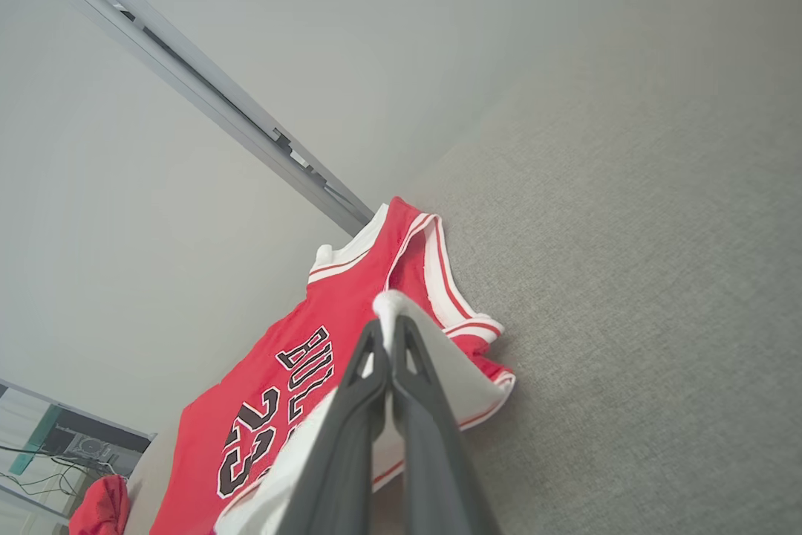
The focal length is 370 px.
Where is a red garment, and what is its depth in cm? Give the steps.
Position in the image: (109, 498)
Endpoints: (80, 505), (129, 505)
Size in the image = 129 − 80 = 49 px
Actual size ≈ 6.2 cm
Depth = focal length × actual size ÷ size in the image = 370 × 6.2 ÷ 49 = 46.8 cm
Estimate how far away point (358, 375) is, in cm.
8.6
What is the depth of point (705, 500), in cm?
12.5
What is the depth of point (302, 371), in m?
0.34
